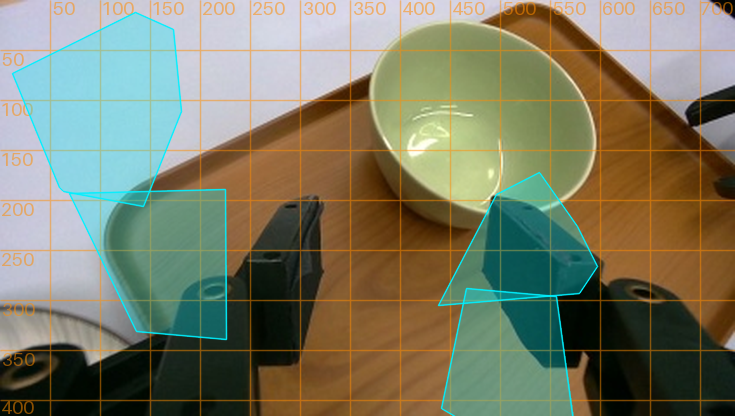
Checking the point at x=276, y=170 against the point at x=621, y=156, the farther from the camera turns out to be the point at x=621, y=156.
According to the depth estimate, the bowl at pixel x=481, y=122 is 25 cm from the camera.
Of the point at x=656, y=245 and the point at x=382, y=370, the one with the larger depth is the point at x=656, y=245.
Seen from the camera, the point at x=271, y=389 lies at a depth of 18 cm.
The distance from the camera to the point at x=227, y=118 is 24 cm.
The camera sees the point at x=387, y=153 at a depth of 18 cm.
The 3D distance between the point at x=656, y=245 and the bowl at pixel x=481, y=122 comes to 15 cm.
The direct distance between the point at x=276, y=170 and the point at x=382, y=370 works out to 13 cm.
